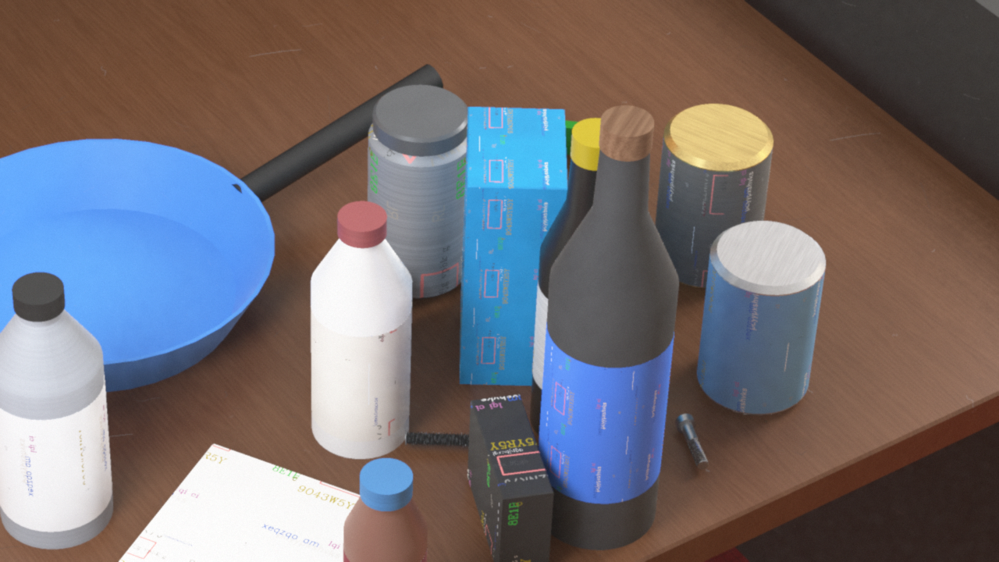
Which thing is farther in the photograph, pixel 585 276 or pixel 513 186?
pixel 513 186

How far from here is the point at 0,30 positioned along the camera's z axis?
214.0 cm

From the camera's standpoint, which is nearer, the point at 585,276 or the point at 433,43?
the point at 585,276

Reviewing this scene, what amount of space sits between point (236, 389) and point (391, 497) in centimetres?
29.0

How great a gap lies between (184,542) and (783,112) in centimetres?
63.0

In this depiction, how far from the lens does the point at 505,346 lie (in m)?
1.827

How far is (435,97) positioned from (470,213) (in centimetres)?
13.3

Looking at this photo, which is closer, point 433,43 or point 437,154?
point 437,154

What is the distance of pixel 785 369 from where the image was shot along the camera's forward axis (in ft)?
5.939

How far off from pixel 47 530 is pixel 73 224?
12.38 inches

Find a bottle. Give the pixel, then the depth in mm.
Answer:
(51, 421), 1652 mm

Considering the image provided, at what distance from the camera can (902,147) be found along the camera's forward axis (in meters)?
2.069

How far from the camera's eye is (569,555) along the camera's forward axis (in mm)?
1731

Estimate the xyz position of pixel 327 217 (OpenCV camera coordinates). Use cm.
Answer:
(-12.1, -4.5, 198.0)

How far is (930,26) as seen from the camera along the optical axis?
6.869 ft

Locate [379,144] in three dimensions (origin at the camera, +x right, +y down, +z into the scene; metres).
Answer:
(-0.079, -0.090, 1.846)

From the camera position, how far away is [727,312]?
1789mm

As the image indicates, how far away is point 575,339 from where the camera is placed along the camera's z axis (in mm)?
1635
